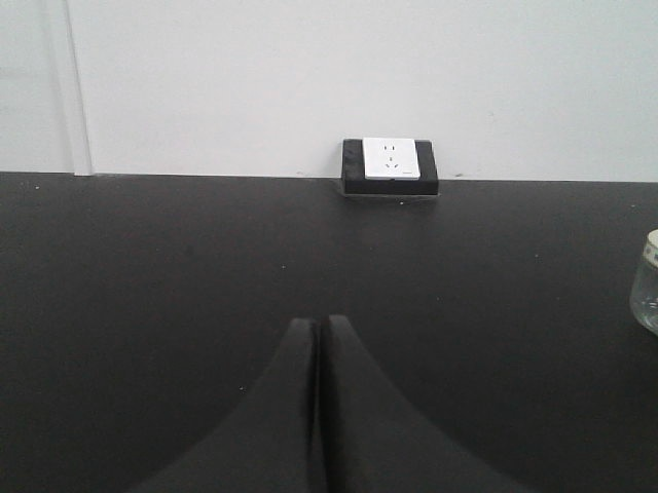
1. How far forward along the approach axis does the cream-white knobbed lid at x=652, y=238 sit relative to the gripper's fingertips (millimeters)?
292mm
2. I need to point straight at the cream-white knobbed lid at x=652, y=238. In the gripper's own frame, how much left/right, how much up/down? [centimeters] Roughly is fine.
right by 29cm, down by 10cm
